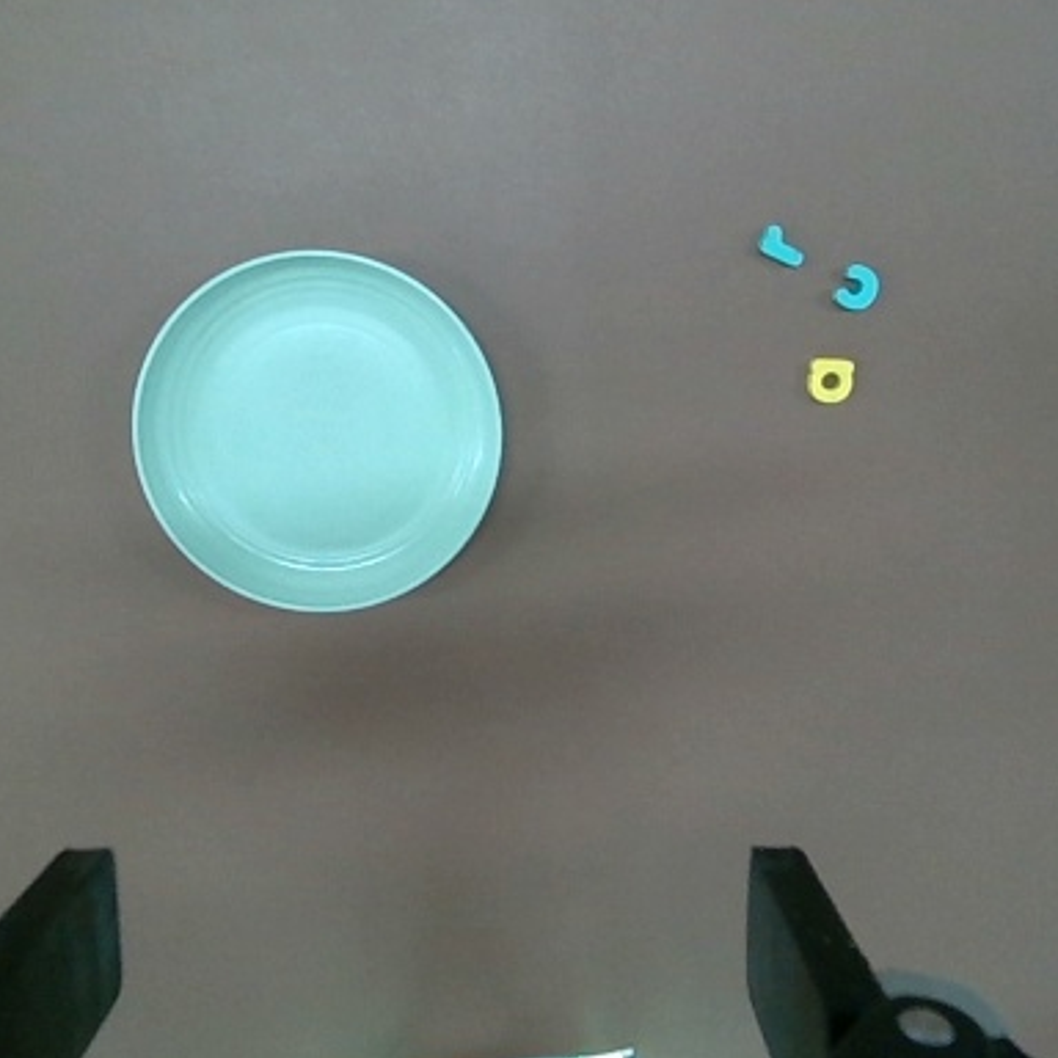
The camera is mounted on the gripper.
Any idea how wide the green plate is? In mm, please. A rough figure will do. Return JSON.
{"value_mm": 199}
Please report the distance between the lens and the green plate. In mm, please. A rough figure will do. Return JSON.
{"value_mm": 597}
